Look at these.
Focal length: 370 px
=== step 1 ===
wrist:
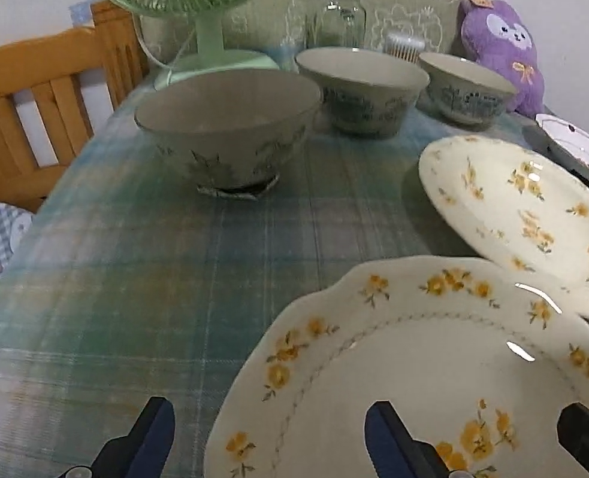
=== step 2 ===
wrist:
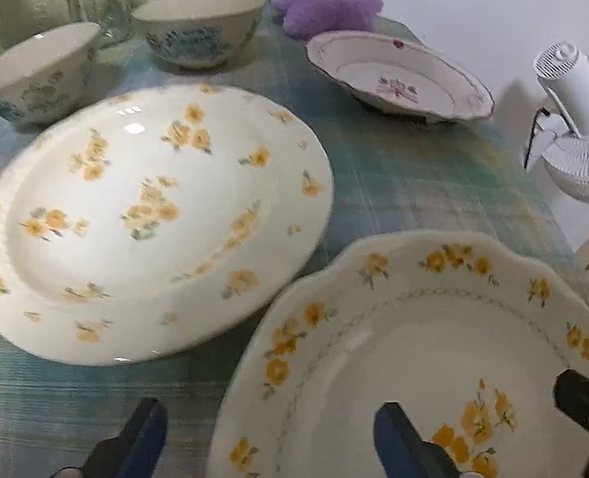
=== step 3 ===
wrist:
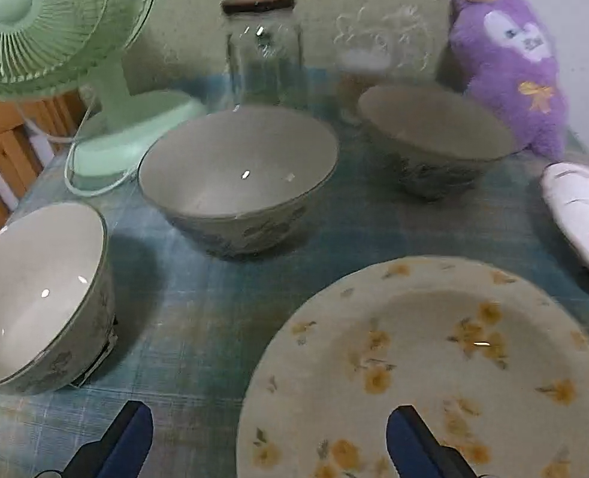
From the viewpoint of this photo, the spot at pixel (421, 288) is 19 cm away.
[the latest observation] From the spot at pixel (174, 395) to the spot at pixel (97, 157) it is 28 cm.
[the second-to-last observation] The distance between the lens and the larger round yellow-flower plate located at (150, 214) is 20 cm.
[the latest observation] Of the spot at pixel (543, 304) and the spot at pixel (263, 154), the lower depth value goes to the spot at pixel (543, 304).
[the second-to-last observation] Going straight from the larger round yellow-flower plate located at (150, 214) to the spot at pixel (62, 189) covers 7 cm.
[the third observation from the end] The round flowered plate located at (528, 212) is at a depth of 27 cm.
